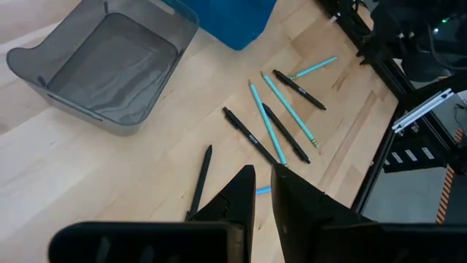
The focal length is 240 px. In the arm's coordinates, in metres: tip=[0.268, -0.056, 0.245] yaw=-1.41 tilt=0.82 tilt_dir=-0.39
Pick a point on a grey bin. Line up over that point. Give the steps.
Grey bin: at (98, 69)
Where the gripper would land: (151, 199)
Gap right in the image ≈ -0.094 m
Gap up in the image ≈ 0.177 m
Image right, in the arm's axes = (cos(yaw), sin(yaw)) = (cos(-1.41), sin(-1.41)) = (0.160, -0.987)
Image up, in the arm's axes = (-sin(yaw), cos(yaw)) = (0.987, 0.160)
Move = gap right * image right + gap up * image up = -0.094 * (0.160, -0.987) + 0.177 * (0.987, 0.160) = (0.160, 0.121) m
Target = tip + move = (0.268, -0.056) + (0.160, 0.121) = (0.428, 0.065) m
Distance to move = sqrt(0.160^2 + 0.121^2) = 0.201 m
Lined up to begin with (within 0.02 m)? 0.201 >= 0.02, so no
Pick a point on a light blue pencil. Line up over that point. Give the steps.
Light blue pencil: at (252, 86)
Where the gripper would land: (151, 199)
Gap right in the image ≈ 0.154 m
Gap up in the image ≈ 0.208 m
Image right, in the arm's axes = (cos(yaw), sin(yaw)) = (cos(-1.41), sin(-1.41)) = (0.160, -0.987)
Image up, in the arm's axes = (-sin(yaw), cos(yaw)) = (0.987, 0.160)
Move = gap right * image right + gap up * image up = 0.154 * (0.160, -0.987) + 0.208 * (0.987, 0.160) = (0.230, -0.119) m
Target = tip + move = (0.268, -0.056) + (0.230, -0.119) = (0.498, -0.175) m
Distance to move = sqrt(0.230^2 + (-0.119)^2) = 0.259 m
Lined up to begin with (within 0.02 m)? 0.259 >= 0.02, so no
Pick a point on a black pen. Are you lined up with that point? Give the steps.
Black pen: at (230, 117)
Where the gripper would land: (151, 199)
Gap right in the image ≈ 0.112 m
Gap up in the image ≈ 0.138 m
Image right, in the arm's axes = (cos(yaw), sin(yaw)) = (cos(-1.41), sin(-1.41)) = (0.160, -0.987)
Image up, in the arm's axes = (-sin(yaw), cos(yaw)) = (0.987, 0.160)
Move = gap right * image right + gap up * image up = 0.112 * (0.160, -0.987) + 0.138 * (0.987, 0.160) = (0.154, -0.088) m
Target = tip + move = (0.268, -0.056) + (0.154, -0.088) = (0.422, -0.144) m
Distance to move = sqrt(0.154^2 + (-0.088)^2) = 0.177 m
Lined up (within 0.02 m)? 0.177 >= 0.02, so no
